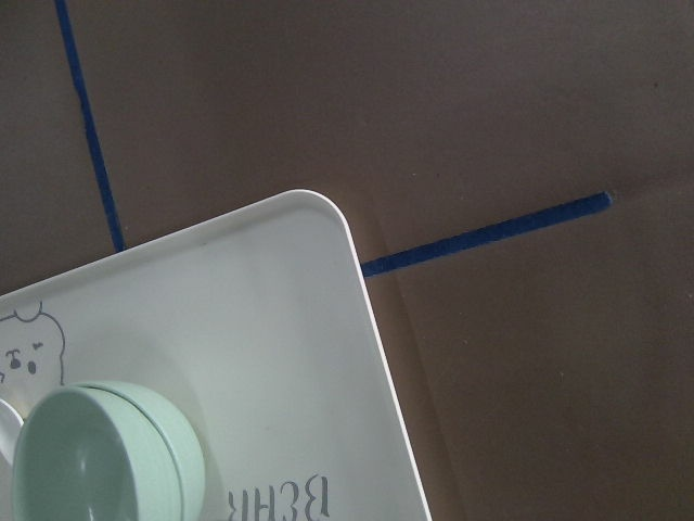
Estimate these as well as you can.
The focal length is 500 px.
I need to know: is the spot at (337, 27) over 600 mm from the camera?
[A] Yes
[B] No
[B]
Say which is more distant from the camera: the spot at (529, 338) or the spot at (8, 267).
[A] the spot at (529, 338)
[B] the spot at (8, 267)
[B]
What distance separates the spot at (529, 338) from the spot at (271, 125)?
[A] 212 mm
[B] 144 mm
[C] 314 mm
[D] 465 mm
[A]
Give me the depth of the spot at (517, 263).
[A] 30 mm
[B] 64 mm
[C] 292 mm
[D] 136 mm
[C]
